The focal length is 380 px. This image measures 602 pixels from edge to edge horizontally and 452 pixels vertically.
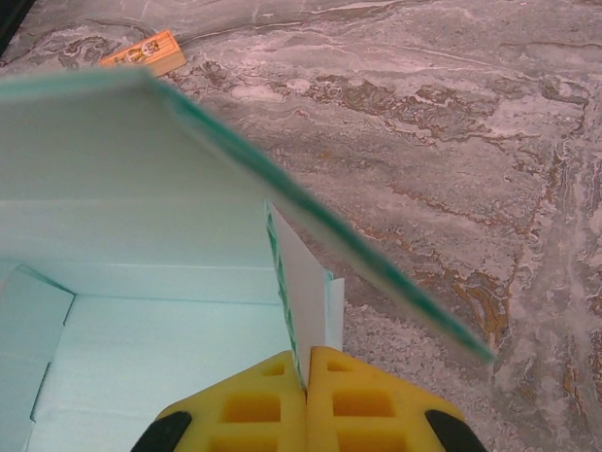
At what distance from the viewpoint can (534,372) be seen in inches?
6.41

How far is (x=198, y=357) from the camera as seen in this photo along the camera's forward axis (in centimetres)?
18.4

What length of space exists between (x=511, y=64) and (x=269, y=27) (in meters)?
0.180

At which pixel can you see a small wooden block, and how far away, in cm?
(145, 52), 28.5 cm

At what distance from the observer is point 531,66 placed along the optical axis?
242mm

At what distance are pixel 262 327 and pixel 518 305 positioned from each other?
122mm

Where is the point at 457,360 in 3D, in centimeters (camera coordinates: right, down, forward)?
(7.1, 6.0, 16.9)

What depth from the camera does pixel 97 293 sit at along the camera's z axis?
0.658 feet

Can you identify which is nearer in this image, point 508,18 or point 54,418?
point 54,418

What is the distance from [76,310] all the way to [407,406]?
196 millimetres

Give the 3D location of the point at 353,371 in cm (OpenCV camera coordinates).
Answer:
(1.1, 3.0, 7.9)

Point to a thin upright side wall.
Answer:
(304, 286)

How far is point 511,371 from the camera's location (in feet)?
0.539

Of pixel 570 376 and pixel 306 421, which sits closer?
pixel 306 421

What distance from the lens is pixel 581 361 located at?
162mm

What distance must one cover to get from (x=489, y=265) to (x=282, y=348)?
0.110 meters

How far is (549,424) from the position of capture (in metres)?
0.153

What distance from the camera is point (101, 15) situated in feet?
1.132

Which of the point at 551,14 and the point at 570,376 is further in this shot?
the point at 551,14
